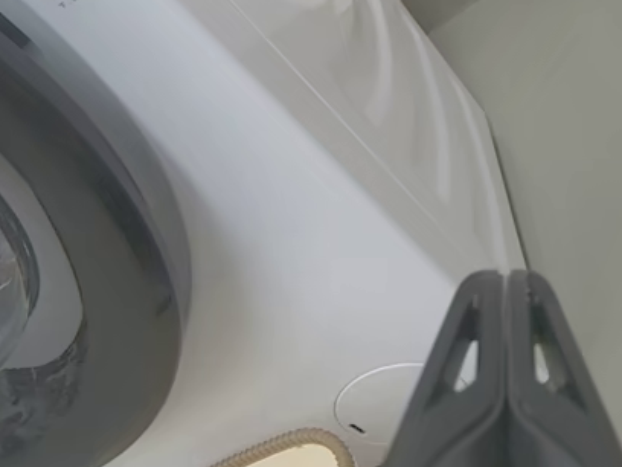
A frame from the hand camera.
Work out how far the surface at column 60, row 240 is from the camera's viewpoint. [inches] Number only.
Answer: 17.2
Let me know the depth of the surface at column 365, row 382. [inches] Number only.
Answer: 23.1
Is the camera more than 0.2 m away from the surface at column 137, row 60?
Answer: Yes
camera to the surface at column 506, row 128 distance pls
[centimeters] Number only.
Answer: 82.8
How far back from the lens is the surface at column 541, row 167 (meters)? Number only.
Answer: 0.749
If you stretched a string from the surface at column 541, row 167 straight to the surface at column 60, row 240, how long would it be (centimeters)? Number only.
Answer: 48.7
